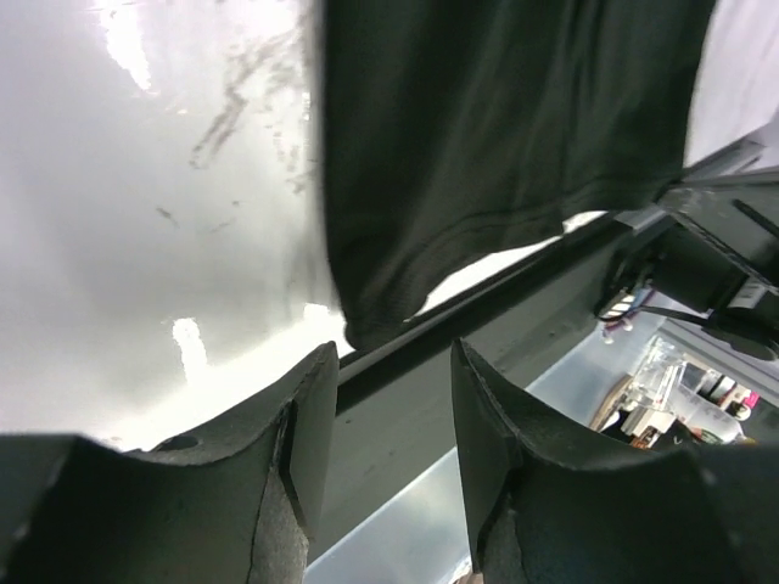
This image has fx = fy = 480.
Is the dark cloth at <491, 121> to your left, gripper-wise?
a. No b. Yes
a. No
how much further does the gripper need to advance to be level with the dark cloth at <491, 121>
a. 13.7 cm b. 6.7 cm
b. 6.7 cm
